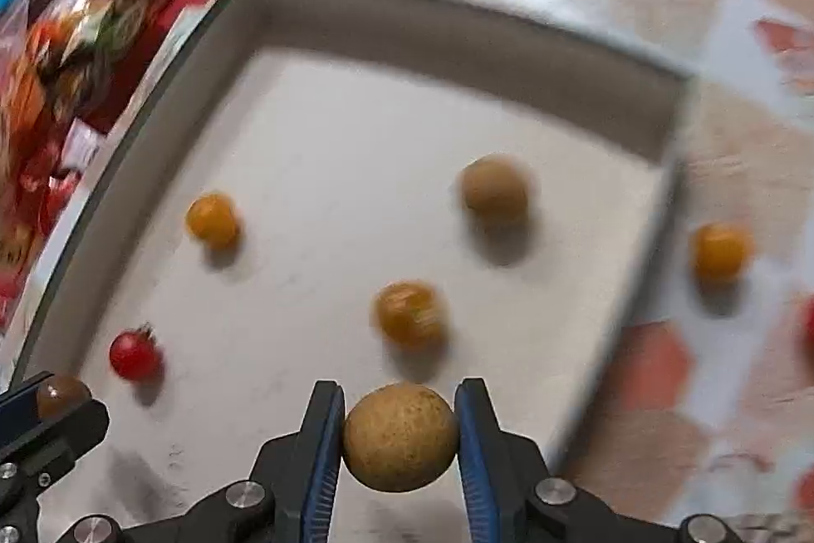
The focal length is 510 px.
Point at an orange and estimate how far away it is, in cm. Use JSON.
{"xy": [720, 244], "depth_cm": 13.9}
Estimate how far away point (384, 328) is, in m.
0.161
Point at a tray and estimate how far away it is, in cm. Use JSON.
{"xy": [336, 108], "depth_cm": 20.9}
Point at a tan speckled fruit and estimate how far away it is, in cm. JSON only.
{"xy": [401, 435], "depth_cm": 10.1}
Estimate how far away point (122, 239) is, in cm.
22.4
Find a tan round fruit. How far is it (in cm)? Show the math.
Location: (493, 184)
Edge pixels: (459, 190), (529, 190)
Apparent span = 529 - 459 = 70 px
True span ≈ 2.3 cm
Distance = focal length * true span / apparent span = 510 * 2.3 / 70 = 16.8 cm
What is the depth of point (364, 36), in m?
0.212
